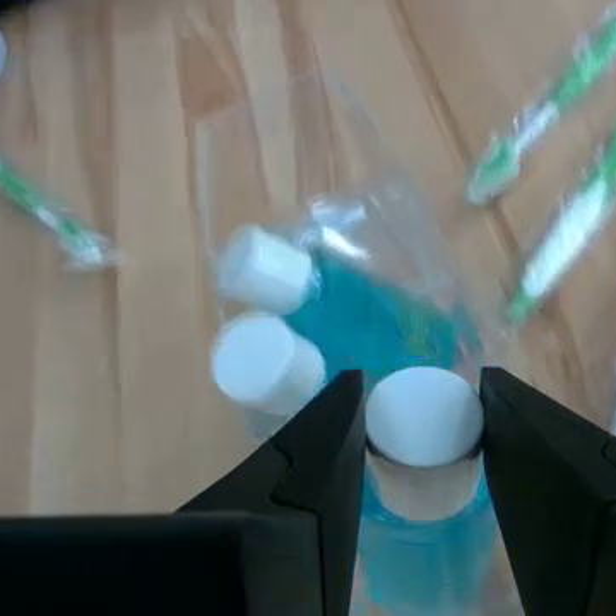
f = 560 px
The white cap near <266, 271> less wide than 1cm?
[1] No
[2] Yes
1
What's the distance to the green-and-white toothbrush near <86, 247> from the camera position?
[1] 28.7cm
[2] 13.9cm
1
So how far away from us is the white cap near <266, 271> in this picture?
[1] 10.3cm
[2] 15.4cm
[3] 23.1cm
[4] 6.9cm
2
